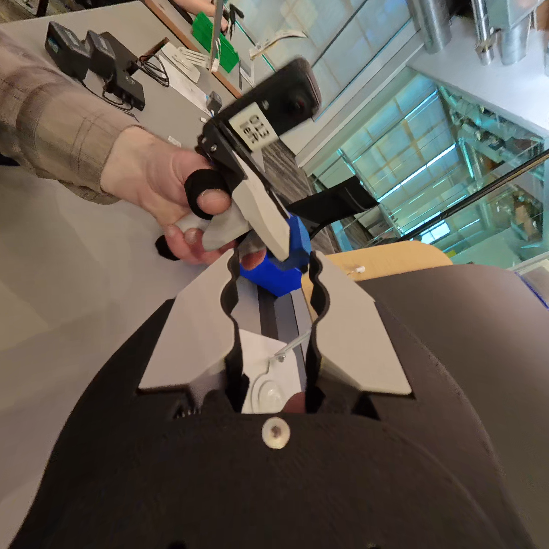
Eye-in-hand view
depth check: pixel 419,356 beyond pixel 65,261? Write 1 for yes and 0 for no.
0
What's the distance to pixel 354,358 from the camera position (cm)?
7.0 cm
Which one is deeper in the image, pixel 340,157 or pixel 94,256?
pixel 340,157
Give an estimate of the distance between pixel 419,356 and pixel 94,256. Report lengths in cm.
36.5 cm
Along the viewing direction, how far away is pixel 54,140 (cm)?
20.9 cm
